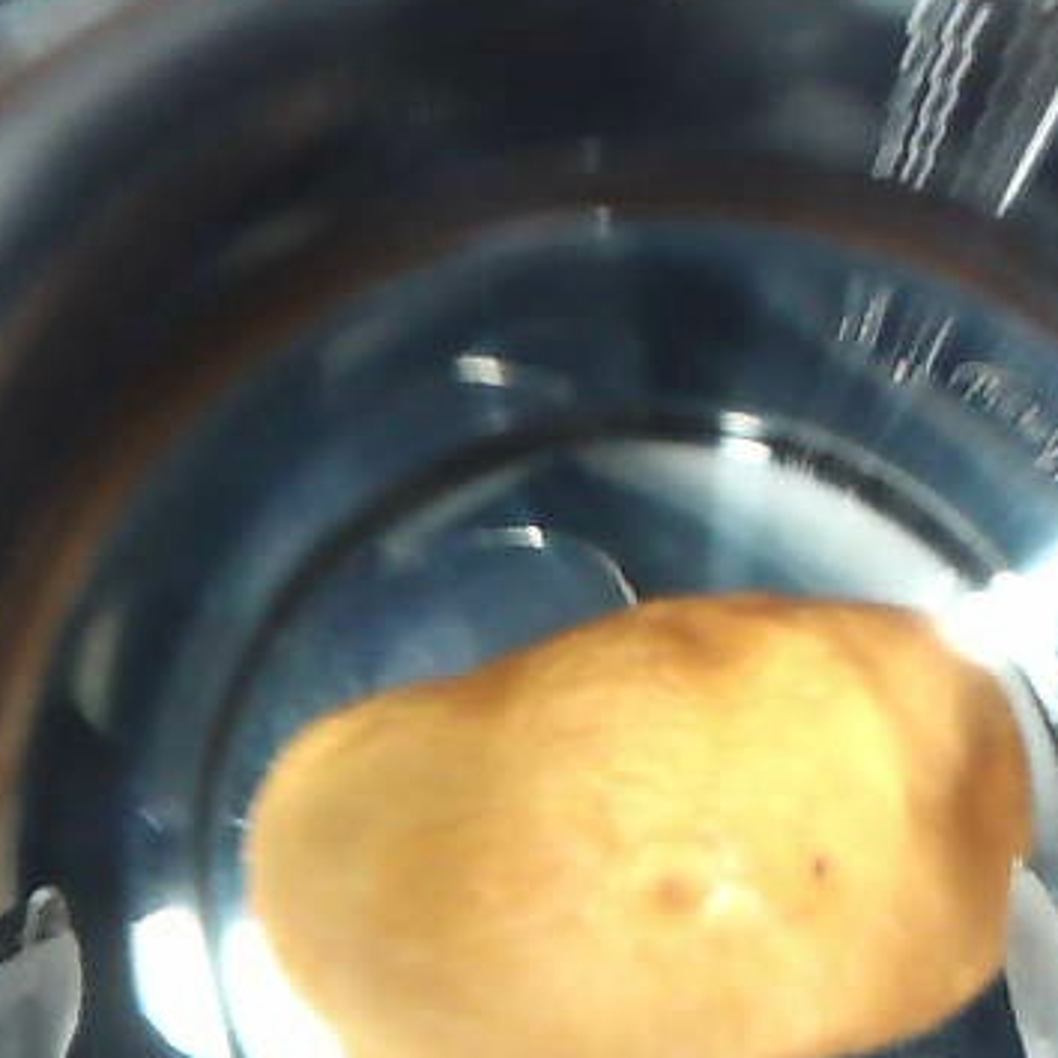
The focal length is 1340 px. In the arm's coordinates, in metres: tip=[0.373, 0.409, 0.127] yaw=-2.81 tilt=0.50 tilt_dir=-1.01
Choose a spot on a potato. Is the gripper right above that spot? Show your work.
Potato: pixel (647, 853)
Where the gripper would land: (559, 925)
Error right in the image ≈ 0.009 m
Error up in the image ≈ 0.008 m
Image right, in the arm's axes = (cos(yaw), sin(yaw)) = (cos(-2.81), sin(-2.81)) = (-0.946, -0.326)
Image up, in the arm's axes = (-sin(yaw), cos(yaw)) = (0.326, -0.946)
Move = error right · image right + error up · image up = 0.009 · (-0.946, -0.326) + 0.008 · (0.326, -0.946) = (-0.006, -0.011) m
New position = tip + move = (0.373, 0.409) + (-0.006, -0.011) = (0.367, 0.398) m
Length of the move = √((-0.006)² + (-0.011)²) = 0.013 m
Lined up (within 0.02 m)? 0.013 < 0.02, so yes
